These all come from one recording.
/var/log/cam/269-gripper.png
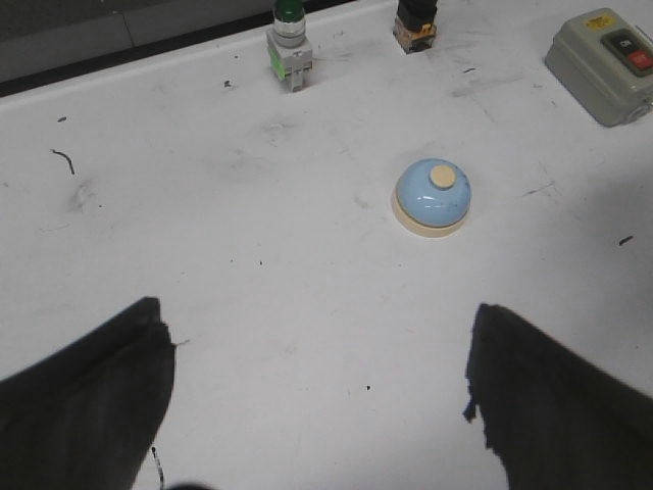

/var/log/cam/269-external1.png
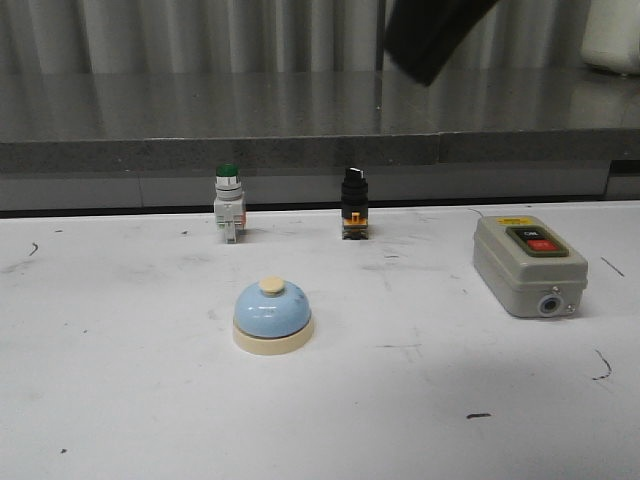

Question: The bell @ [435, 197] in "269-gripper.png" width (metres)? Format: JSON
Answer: {"answer_m": 0.060}

